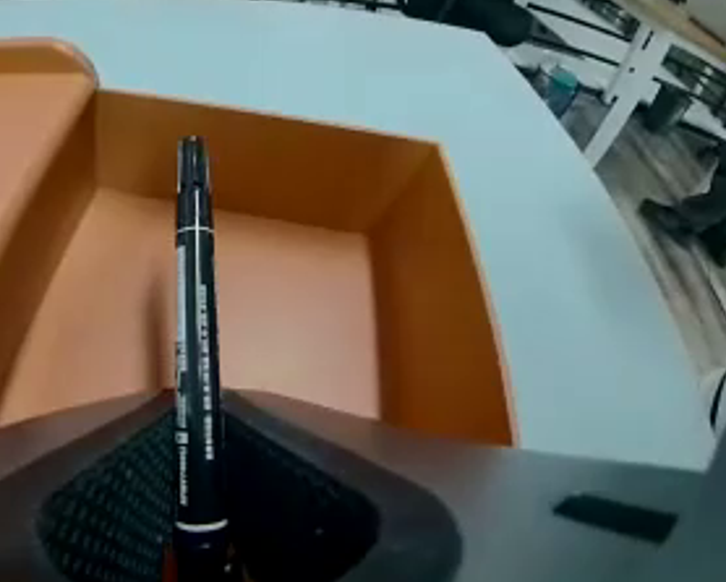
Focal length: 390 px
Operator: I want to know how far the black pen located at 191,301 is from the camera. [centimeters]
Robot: 9.9 cm
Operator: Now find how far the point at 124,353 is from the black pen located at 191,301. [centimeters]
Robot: 4.5 cm
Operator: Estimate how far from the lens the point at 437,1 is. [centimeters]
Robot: 138.8 cm
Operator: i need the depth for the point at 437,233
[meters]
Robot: 0.141 m
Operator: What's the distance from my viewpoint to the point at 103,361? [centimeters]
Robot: 11.6 cm
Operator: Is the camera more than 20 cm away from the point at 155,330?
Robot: No
